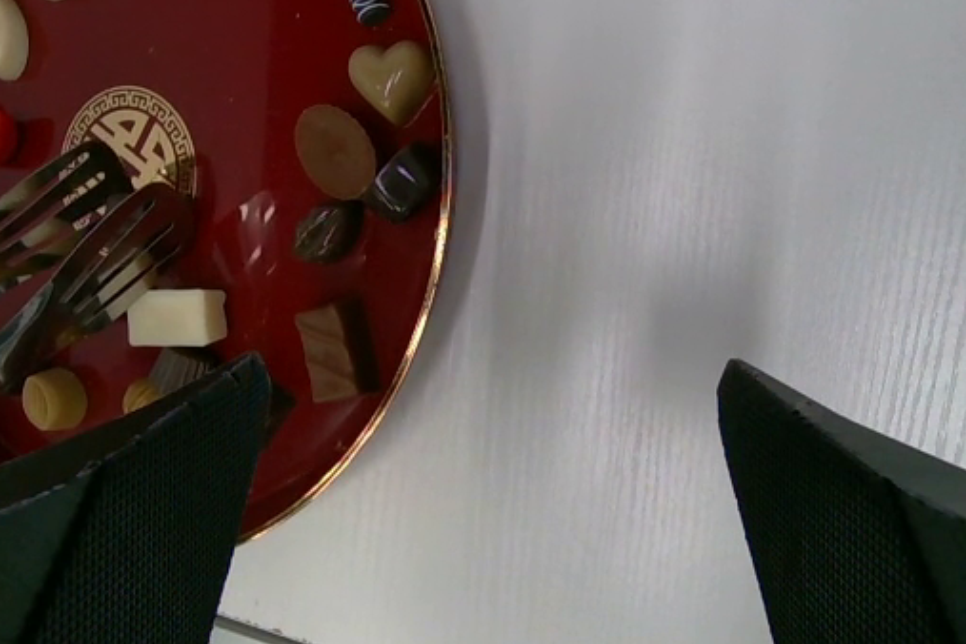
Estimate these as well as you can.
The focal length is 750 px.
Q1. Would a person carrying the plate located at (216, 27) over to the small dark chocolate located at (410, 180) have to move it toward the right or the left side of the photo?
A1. right

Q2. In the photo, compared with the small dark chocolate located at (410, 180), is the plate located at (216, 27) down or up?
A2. up

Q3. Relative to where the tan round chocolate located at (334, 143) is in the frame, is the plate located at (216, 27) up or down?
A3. up

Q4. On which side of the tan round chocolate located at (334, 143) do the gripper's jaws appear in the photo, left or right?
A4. right

